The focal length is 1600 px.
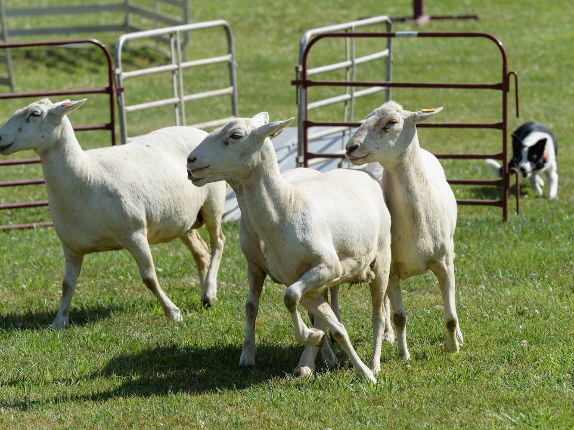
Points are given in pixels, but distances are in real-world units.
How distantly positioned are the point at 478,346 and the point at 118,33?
142 feet

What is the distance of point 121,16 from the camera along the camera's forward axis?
198ft

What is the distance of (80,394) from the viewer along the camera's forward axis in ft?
33.5

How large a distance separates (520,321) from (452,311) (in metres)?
1.39

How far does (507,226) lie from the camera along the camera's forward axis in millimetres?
17797

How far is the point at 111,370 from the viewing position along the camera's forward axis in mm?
10984

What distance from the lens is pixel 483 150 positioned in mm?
26344

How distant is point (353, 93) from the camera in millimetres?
21766

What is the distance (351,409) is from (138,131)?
930 inches

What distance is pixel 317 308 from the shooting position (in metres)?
9.76

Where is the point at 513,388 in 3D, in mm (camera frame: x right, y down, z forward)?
(1349, 1037, 9531)

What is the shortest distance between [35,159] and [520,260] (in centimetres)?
702

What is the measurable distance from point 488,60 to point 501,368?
33.8m

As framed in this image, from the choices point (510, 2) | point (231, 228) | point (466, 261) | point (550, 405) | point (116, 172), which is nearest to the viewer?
point (550, 405)

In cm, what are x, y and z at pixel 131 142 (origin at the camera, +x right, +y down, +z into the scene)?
(-136, -64, 1398)

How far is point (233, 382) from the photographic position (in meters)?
10.5

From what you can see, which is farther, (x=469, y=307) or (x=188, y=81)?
(x=188, y=81)

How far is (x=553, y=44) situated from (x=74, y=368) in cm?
3720

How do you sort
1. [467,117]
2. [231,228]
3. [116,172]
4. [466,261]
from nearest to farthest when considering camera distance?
1. [116,172]
2. [466,261]
3. [231,228]
4. [467,117]

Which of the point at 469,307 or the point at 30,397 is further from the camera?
the point at 469,307

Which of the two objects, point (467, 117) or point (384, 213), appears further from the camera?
point (467, 117)

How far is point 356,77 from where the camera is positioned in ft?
137

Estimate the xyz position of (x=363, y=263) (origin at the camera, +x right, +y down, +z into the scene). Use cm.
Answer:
(48, 30, 998)
